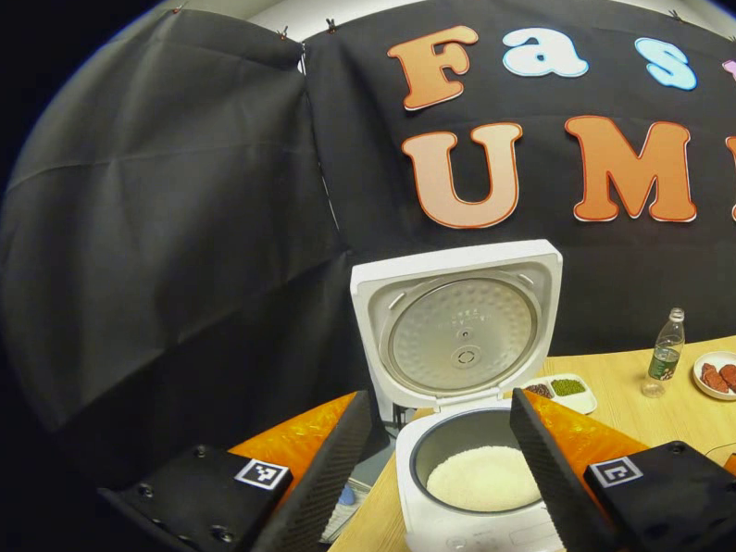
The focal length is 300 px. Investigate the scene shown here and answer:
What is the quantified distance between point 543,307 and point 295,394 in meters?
0.687

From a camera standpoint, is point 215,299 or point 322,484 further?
point 215,299

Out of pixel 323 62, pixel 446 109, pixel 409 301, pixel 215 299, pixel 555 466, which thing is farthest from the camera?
pixel 323 62

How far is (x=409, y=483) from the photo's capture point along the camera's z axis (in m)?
0.272

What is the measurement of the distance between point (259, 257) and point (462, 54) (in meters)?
0.838

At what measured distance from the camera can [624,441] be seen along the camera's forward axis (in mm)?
59

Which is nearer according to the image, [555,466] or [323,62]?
[555,466]

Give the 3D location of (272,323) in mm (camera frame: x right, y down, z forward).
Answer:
(-243, 132, 710)

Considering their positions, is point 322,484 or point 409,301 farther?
point 409,301

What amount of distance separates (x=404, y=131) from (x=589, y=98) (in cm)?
53.7

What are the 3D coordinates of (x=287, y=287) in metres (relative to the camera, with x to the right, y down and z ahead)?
(-0.216, 0.034, 0.769)

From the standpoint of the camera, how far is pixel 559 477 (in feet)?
0.190

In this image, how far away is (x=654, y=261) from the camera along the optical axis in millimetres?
482

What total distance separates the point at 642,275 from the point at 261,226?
982 millimetres

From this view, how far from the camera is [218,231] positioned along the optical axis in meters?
0.577

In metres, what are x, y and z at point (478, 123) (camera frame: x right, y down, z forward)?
(0.266, -0.461, 0.646)

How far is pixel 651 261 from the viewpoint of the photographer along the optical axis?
48.7 centimetres

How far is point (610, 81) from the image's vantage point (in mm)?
402

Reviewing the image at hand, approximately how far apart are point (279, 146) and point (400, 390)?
767 mm

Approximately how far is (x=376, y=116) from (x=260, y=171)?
415 mm

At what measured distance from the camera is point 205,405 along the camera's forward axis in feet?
1.628

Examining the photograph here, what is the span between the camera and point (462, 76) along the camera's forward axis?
2.030ft

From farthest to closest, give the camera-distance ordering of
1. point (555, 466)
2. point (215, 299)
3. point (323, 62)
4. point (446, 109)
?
1. point (323, 62)
2. point (446, 109)
3. point (215, 299)
4. point (555, 466)
